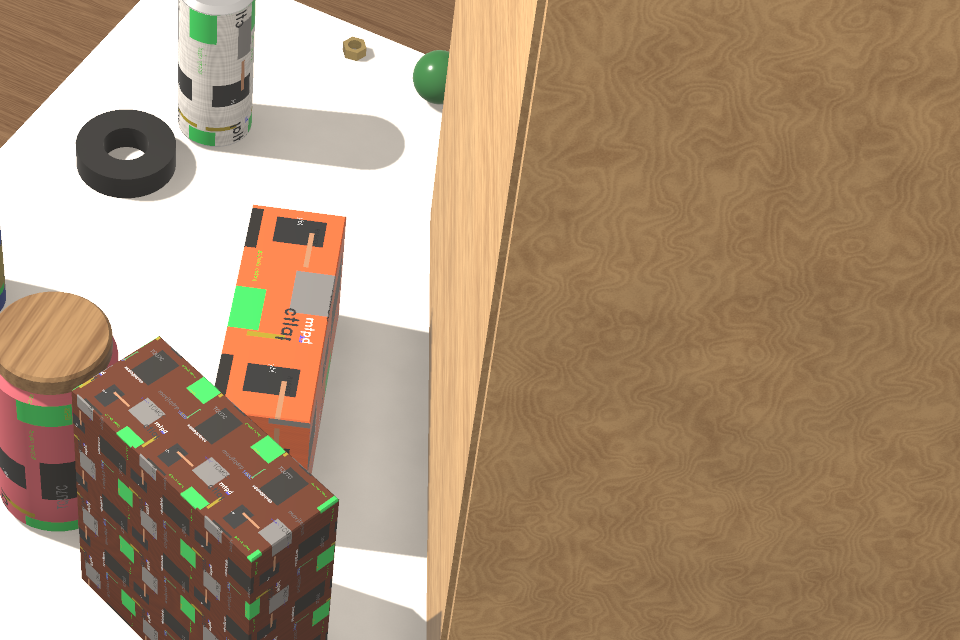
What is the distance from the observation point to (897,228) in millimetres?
1039

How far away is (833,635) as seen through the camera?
128.3 cm

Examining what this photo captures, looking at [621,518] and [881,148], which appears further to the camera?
[621,518]

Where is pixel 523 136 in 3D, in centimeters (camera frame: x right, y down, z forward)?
(1.9, -7.9, 100.4)

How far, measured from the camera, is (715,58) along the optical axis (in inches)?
37.85

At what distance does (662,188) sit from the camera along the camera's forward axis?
1.019 m

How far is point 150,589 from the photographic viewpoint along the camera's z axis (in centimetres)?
135.3

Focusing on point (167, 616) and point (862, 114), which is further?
point (167, 616)

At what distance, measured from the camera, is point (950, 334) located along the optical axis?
1.093 m

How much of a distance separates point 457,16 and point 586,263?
456 millimetres

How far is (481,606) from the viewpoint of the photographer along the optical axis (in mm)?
1260

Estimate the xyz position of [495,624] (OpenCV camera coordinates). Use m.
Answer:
(0.008, 0.166, 1.273)

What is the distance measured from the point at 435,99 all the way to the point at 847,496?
62.4 cm

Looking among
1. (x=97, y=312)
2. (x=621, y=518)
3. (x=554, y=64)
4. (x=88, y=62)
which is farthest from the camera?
(x=88, y=62)

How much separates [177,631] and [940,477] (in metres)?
0.456

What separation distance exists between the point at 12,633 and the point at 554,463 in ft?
1.343

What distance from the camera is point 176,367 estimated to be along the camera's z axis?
1.308m

